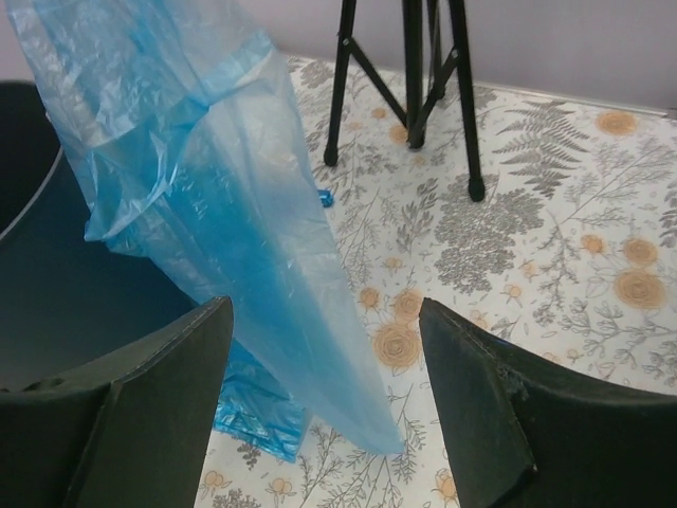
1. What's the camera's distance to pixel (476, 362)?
Approximately 93 mm.
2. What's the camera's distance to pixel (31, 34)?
Approximately 173 mm.
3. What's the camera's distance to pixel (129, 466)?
Approximately 75 mm.
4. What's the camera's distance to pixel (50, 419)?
Approximately 53 mm.
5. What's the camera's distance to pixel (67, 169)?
Approximately 216 mm.
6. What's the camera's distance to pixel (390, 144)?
Approximately 519 mm.
